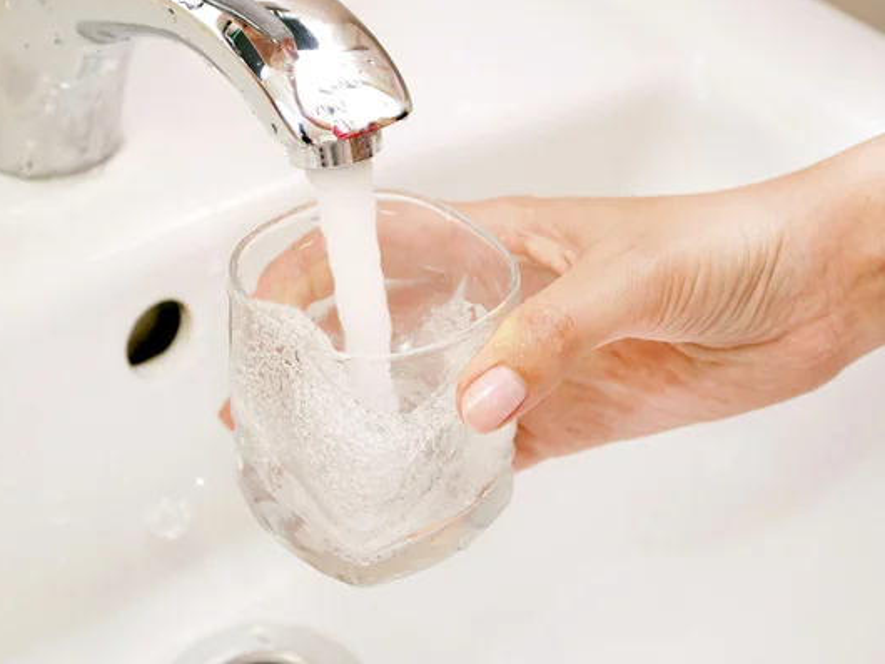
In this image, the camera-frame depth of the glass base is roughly 49 cm.
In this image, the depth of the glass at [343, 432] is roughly 46 cm.
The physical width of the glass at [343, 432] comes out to 7 cm.
